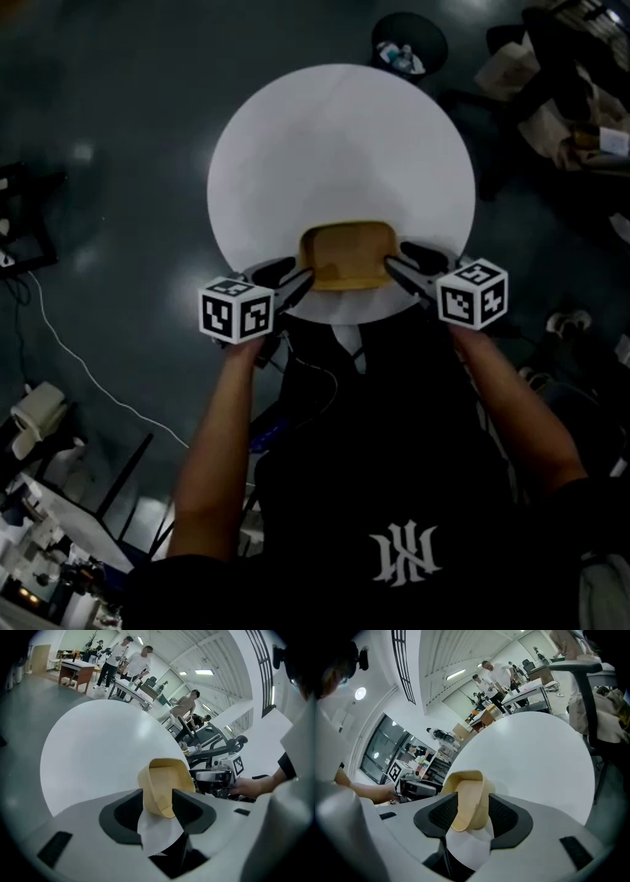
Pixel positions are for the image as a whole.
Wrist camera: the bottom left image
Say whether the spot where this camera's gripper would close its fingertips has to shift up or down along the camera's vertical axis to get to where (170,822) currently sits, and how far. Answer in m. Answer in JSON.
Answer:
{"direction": "down", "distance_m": 0.126}

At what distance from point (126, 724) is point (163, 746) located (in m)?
0.169

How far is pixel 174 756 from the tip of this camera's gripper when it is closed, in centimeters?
24.4

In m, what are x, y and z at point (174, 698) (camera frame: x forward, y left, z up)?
(4.908, -1.309, 4.377)

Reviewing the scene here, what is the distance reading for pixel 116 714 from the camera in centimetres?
20.8

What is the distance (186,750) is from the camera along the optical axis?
775mm

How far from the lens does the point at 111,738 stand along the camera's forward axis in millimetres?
167

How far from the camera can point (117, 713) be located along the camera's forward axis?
21.3 cm

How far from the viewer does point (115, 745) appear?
0.167 metres

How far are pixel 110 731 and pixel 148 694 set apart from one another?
3415 millimetres

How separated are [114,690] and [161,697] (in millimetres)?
3815

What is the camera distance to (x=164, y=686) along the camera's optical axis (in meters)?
4.078

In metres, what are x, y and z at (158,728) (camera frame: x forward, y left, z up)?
(0.357, -0.008, 0.130)

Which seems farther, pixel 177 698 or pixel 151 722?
pixel 177 698

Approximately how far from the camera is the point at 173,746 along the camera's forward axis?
378 millimetres

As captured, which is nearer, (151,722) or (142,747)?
(142,747)

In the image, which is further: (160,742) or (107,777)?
(160,742)

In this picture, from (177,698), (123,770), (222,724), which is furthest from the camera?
(177,698)

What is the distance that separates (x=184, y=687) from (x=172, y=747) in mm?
6461

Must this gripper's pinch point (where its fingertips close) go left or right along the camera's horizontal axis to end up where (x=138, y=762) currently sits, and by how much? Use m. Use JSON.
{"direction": "left", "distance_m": 0.058}

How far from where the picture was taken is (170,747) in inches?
13.81

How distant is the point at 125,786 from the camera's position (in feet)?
0.457

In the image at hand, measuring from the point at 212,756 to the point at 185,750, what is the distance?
29.3 cm

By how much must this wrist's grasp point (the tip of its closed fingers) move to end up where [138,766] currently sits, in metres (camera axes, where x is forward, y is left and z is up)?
(0.076, 0.057, 0.023)

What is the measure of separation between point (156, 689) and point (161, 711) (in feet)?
8.650

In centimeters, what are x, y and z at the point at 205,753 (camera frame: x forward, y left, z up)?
(57.5, -41.2, 0.7)

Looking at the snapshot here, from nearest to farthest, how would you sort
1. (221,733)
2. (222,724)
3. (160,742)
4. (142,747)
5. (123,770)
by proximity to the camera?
(123,770), (142,747), (160,742), (221,733), (222,724)
